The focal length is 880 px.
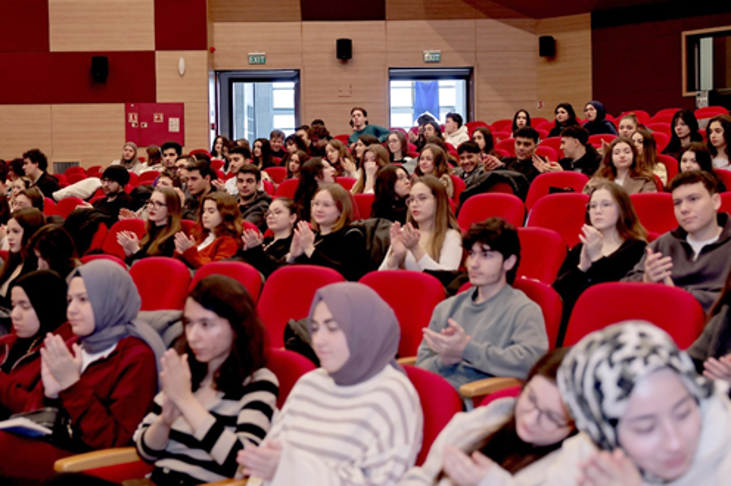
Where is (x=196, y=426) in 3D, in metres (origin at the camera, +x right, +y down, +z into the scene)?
(-0.40, 0.44, 2.13)

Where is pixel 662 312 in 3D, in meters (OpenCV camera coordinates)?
(0.86, 0.20, 2.51)

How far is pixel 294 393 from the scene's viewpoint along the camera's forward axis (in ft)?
6.91

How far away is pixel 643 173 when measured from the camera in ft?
16.0

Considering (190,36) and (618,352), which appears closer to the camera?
(618,352)

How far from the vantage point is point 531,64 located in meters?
11.9

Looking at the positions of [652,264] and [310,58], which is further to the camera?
[310,58]

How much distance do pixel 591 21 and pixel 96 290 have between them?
396 inches

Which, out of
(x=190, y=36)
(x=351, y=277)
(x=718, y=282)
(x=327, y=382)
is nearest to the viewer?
(x=327, y=382)

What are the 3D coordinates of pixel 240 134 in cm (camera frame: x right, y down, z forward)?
(-176, -153, 1248)

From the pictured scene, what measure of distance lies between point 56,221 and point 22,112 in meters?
6.92

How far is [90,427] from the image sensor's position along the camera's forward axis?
239 centimetres

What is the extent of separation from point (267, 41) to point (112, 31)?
6.52 feet

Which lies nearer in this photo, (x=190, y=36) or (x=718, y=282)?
(x=718, y=282)

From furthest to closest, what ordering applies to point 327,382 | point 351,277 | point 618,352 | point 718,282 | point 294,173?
point 294,173 → point 351,277 → point 718,282 → point 327,382 → point 618,352

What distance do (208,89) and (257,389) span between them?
9.87m

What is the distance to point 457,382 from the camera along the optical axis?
266 cm

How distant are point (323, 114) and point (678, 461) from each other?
1091 cm

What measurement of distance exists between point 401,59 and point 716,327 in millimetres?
10032

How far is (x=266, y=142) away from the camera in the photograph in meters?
8.40

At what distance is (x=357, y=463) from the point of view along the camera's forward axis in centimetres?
192

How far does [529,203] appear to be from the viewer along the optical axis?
518cm

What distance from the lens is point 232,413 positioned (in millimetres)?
2227
